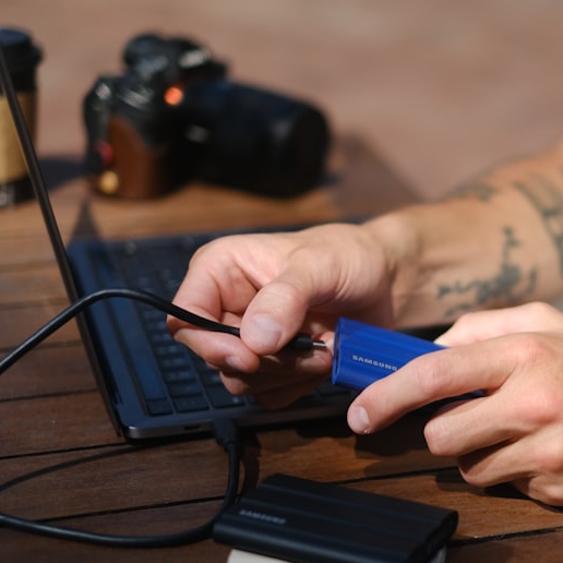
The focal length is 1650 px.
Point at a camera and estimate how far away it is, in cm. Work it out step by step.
Pixel: (195, 127)
Edge pixels: (82, 107), (326, 148)
Span in pixels = √((326 - 82)² + (148 - 107)²) = 247 px
Real span ≈ 16.3 cm
Distance from the camera = focal length × real span / span in pixels = 1650 × 16.3 / 247 = 108.9 cm
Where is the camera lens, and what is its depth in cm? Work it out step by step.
Pixel: (256, 138)
Edge pixels: (182, 105), (323, 168)
Span in pixels = √((323 - 182)² + (168 - 105)²) = 154 px
Real span ≈ 10.2 cm
Distance from the camera = focal length × real span / span in pixels = 1650 × 10.2 / 154 = 109.3 cm
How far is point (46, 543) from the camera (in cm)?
72.8
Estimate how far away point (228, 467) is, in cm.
78.0
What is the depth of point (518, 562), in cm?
73.5
